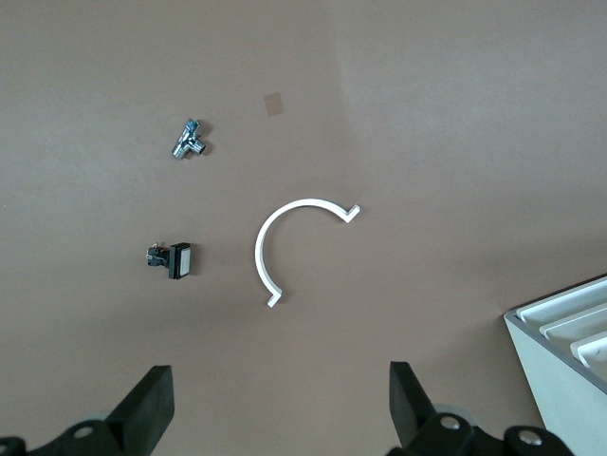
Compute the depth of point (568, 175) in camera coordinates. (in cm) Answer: 52.5
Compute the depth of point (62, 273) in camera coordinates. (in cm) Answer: 56.3
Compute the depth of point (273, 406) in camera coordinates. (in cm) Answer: 59.0
